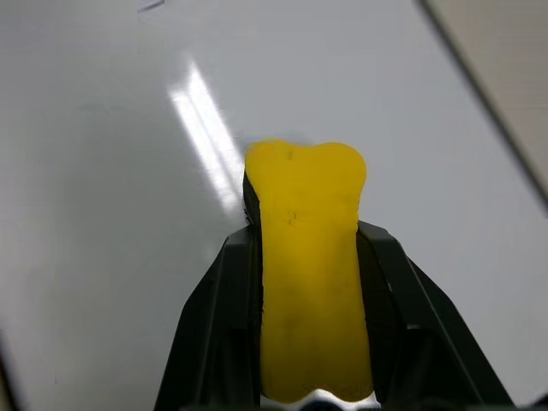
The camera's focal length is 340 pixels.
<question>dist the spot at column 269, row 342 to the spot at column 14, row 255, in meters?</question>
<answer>approximately 0.097 meters</answer>
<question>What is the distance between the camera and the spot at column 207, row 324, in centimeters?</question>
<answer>approximately 6.2 centimeters</answer>
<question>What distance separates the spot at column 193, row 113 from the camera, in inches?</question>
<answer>approximately 5.2 inches</answer>
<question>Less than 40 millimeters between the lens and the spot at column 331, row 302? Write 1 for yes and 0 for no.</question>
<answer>0</answer>
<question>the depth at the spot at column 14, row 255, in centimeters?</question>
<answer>approximately 11.3 centimeters</answer>
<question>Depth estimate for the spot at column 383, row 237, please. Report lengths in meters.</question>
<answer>approximately 0.080 meters</answer>
